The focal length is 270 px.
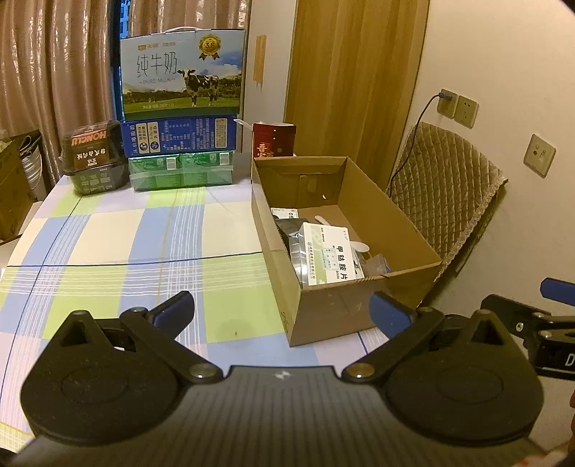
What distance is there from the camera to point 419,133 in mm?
799

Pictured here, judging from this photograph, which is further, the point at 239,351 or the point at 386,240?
the point at 386,240

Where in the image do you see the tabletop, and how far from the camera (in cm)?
(108, 230), 49.0 cm

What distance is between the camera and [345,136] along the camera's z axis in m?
0.89

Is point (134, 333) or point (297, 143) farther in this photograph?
point (297, 143)

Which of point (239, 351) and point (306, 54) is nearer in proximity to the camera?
point (239, 351)

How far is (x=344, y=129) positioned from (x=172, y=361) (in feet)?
3.05

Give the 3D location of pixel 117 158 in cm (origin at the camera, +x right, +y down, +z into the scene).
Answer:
(-40.7, -17.2, 55.5)

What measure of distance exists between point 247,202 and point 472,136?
70.3cm

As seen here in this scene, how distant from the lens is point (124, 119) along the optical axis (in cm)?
49.6

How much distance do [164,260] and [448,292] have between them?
0.90 meters

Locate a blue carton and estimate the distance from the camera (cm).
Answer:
[180,135], 55.9 cm

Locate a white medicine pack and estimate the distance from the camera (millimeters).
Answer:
[329, 255], 355 millimeters

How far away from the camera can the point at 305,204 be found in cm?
60.8

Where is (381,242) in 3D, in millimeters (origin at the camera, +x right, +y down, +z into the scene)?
(181, 26, 468)

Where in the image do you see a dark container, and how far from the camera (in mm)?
(94, 158), 521 mm

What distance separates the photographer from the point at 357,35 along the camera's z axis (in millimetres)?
662

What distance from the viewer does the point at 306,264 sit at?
0.34m

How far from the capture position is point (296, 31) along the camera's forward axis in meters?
0.62

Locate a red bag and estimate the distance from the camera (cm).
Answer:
[274, 140], 59.5 cm

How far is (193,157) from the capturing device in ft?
1.95

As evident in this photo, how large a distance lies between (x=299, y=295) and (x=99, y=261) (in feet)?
1.30

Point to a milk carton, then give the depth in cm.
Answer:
(183, 72), 46.5 cm
